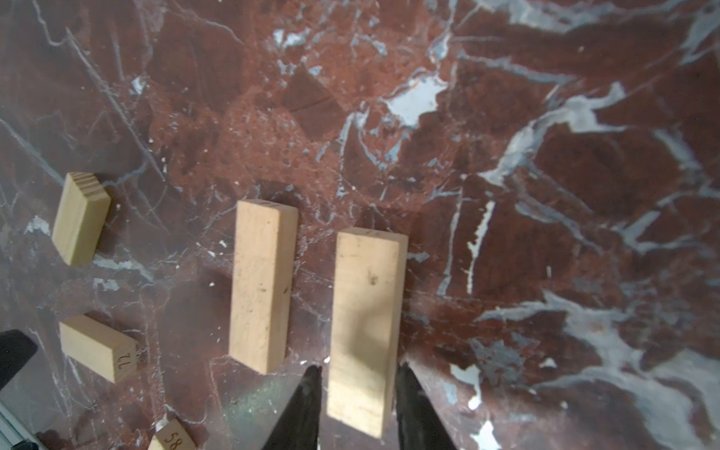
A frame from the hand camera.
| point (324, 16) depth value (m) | 0.113 |
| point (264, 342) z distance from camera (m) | 0.126 |
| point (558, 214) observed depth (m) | 0.090 |
